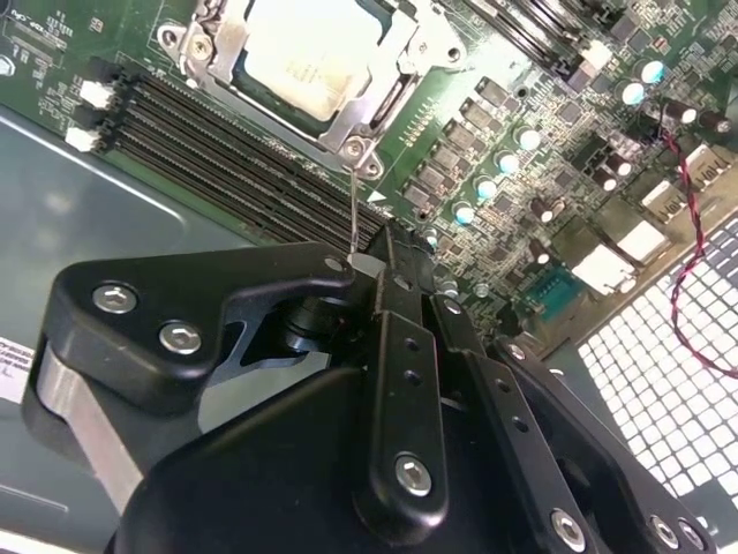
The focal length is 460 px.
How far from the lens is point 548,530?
62mm

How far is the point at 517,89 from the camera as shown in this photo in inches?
7.17

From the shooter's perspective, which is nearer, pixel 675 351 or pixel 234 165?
pixel 675 351

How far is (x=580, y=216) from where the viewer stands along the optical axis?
0.692 feet

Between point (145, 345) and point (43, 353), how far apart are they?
0.020 meters

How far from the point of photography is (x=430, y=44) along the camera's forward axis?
0.171m

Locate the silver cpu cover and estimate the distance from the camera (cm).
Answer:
(386, 97), 18.0 cm

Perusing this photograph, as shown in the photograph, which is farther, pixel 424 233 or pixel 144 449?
pixel 424 233

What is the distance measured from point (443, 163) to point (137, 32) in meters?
0.130

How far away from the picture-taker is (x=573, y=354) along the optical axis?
20.6 cm

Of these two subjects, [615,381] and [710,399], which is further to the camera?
[615,381]

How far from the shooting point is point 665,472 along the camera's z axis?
0.487 ft

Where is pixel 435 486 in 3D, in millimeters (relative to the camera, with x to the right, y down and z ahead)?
(9, 29, 63)

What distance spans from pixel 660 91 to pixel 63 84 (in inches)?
9.49

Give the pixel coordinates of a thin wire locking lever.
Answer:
[354, 212]

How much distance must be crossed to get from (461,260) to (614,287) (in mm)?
68

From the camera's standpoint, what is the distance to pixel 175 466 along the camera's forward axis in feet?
0.184

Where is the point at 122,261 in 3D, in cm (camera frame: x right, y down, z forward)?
(-4.1, -0.2, 7.7)

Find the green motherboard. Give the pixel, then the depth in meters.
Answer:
(542,173), 0.201 meters

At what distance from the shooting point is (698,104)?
0.184 meters
